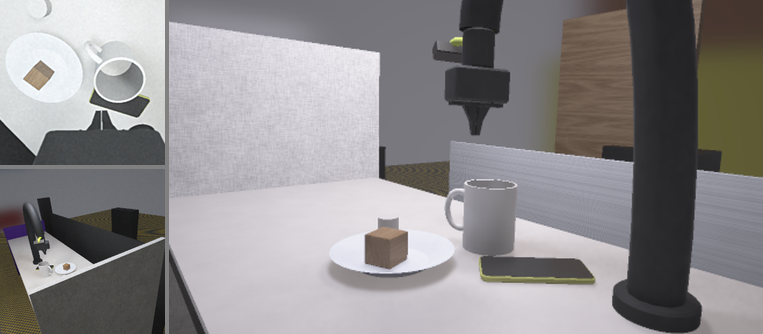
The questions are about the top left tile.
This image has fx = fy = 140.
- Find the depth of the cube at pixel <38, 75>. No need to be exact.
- It's 31 cm away.
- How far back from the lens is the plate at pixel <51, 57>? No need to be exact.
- I'd estimate 33 cm.
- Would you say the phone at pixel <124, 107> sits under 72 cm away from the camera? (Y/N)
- Y
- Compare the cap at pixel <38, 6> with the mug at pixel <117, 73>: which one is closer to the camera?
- The cap sits closer.
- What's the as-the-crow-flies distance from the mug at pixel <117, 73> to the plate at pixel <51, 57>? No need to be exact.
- About 16 cm.
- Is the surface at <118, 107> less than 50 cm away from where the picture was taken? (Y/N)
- Y
